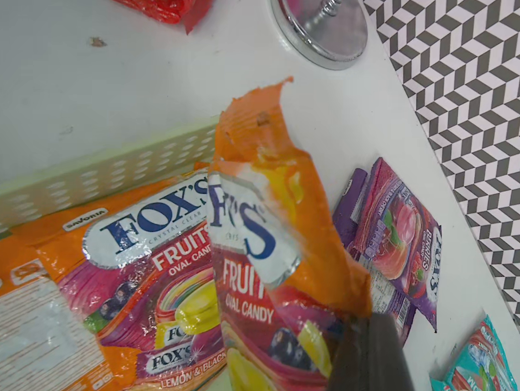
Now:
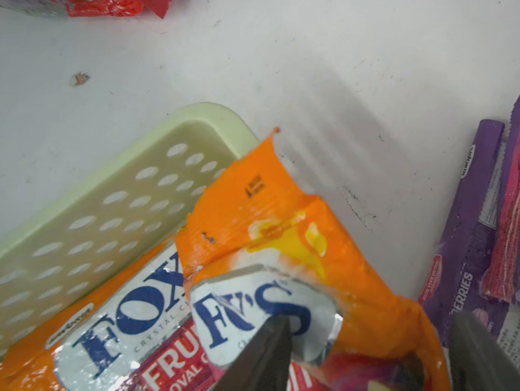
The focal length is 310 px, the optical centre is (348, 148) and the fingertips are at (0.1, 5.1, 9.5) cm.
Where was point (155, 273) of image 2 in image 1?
[168, 196]
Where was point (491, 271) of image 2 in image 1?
[356, 238]
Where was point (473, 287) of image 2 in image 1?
[346, 246]
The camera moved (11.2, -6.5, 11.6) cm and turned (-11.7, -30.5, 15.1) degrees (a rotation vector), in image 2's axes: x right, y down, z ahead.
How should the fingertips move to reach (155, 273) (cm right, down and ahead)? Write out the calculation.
Same point in image 1: (168, 196)
Lens distortion: small
Without the rotation = (168, 196) rotated by (11.7, 30.5, -15.1) degrees = (358, 148)
Disparity in x = 358 - 155 = 203 px
Pixels from centre = 358 - 348 = 10 px
Depth = (focal length * move right - pixels from centre * move ahead) / disparity = (310 * 11.2 - 10 * 11.6) / 203 = (3472 - 116) / 203 = 3356 / 203 = 16.5 cm
Right of the camera: about -10.4 cm
Down from the camera: about 6.2 cm
From the fingertips = (right, down, depth) - fingertips = (-10.4, 6.2, 16.5) - (0.1, 5.1, 9.5) = (-10.5, 1.1, 7.0) cm
Between the fingers? no
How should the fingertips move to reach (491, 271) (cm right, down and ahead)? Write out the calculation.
Same point in image 1: (356, 238)
Lens distortion: small
Without the rotation = (356, 238) rotated by (11.7, 30.5, -15.1) degrees = (556, 152)
Disparity in y = 152 - 271 = -119 px
Pixels from centre = 152 - 148 = 4 px
Depth = (focal length * move down - pixels from centre * move ahead) / disparity = (310 * (-6.5) - 4 * 11.6) / (-119) = (-2015 - 46.4) / (-119) = -2061.4 / (-119) = 17.3 cm
Right of the camera: about 8.0 cm
Down from the camera: about 6.4 cm
From the fingertips = (right, down, depth) - fingertips = (8.0, 6.4, 17.3) - (0.1, 5.1, 9.5) = (7.9, 1.3, 7.8) cm
Between the fingers? no
